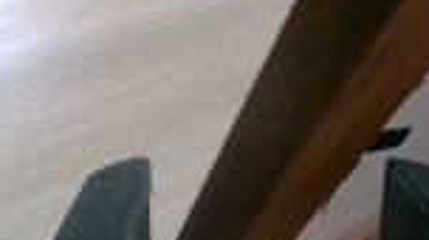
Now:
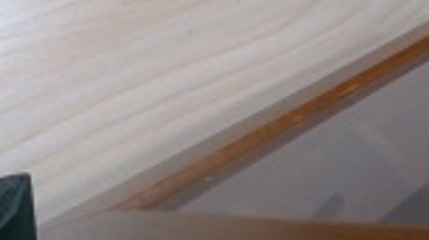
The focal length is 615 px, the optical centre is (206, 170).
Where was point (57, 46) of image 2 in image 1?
[128, 133]
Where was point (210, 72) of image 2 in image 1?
hidden
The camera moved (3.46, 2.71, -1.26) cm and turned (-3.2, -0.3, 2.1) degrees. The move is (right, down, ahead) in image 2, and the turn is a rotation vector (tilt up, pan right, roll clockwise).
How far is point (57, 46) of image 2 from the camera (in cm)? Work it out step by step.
Match in image 1: (128, 133)
Lens distortion: small
With the camera's turn undone = (128, 133) rotated by (3.2, 0.3, -2.1) degrees = (129, 101)
Shift in x = 129 − 57 = 72 px
Pixels from centre = 129 − 206 = -77 px
Depth = (focal length × move right − pixels from centre × move ahead) ÷ shift = (615 × 3.46 − (-77) × (-1.26)) ÷ 72 = (2127.9 − 97.02) ÷ 72 = 2030.88 ÷ 72 = 28.2 cm
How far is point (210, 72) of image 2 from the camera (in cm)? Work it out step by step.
Match in image 1: hidden, so can't triangulate
Depth ≈ 29.8 cm
